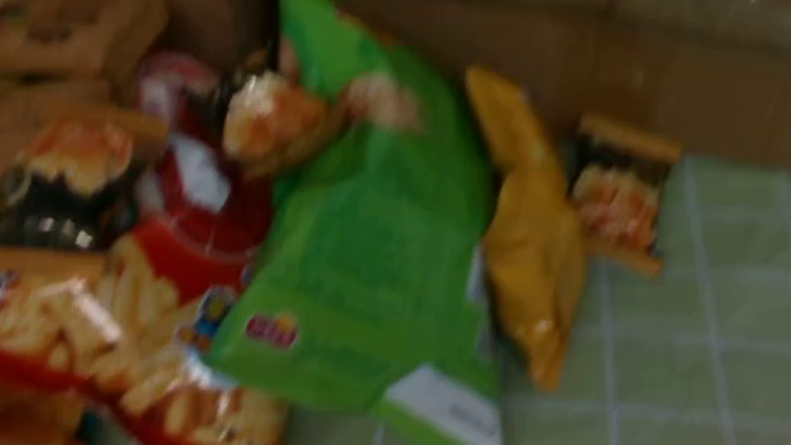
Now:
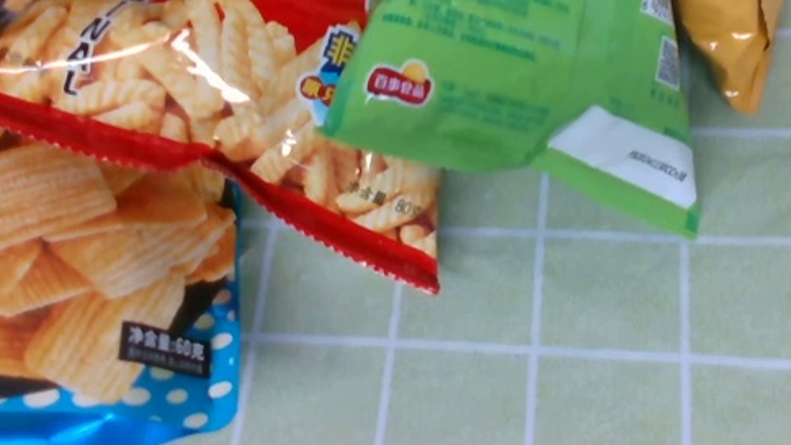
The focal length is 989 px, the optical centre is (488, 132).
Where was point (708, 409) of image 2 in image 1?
out of view
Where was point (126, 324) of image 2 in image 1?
out of view
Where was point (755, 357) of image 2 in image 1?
out of view
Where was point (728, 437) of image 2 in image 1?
out of view
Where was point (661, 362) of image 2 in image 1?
out of view
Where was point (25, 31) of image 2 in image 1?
out of view
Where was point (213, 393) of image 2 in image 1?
out of view
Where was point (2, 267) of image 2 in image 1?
out of view
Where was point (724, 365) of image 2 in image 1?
out of view
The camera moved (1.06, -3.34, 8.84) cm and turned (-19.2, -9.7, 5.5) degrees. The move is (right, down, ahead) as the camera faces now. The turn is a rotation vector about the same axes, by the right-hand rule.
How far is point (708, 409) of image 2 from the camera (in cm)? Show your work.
In image 1: out of view, so can't triangulate
Depth by eye ≈ 32.2 cm
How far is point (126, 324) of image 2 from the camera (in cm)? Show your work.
In image 1: out of view, so can't triangulate
Depth by eye ≈ 30.6 cm
